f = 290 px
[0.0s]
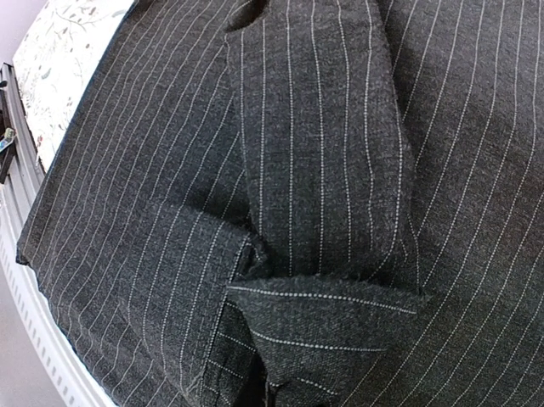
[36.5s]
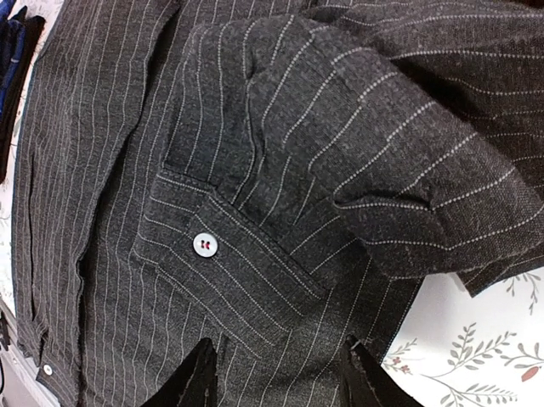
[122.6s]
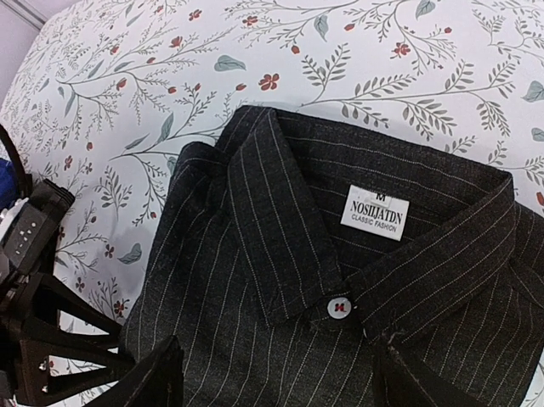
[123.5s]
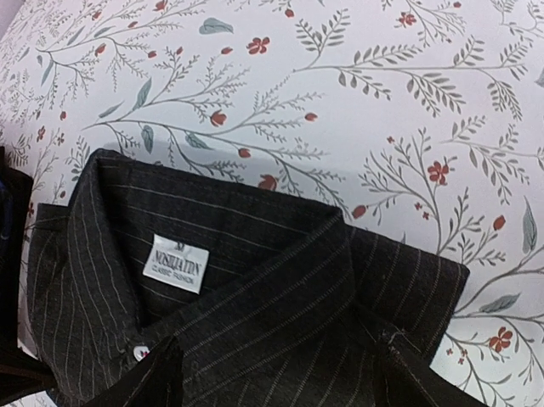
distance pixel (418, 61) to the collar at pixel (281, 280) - 157 mm
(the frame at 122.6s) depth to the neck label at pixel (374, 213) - 141 mm
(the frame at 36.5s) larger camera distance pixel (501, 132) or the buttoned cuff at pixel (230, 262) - the buttoned cuff at pixel (230, 262)
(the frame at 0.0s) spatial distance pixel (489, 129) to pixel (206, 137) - 138 mm
